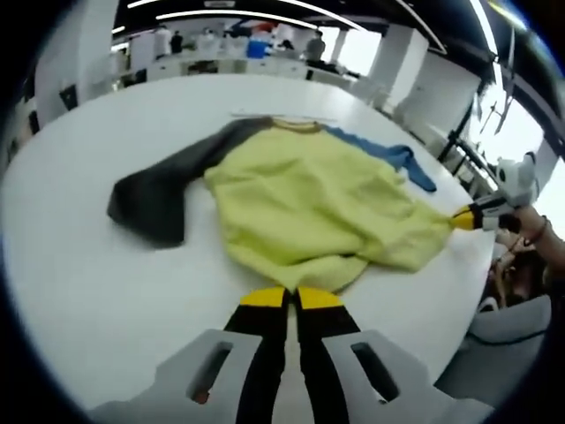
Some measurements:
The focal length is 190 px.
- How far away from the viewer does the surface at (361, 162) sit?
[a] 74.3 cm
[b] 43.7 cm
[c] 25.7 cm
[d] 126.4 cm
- c
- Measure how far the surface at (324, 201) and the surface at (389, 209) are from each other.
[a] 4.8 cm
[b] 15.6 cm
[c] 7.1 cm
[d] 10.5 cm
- d
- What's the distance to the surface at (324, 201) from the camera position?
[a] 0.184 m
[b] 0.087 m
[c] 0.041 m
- a
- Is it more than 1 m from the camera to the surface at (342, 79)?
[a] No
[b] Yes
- b
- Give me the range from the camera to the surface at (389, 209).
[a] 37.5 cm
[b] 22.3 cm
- b
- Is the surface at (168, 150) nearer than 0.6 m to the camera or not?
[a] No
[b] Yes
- b
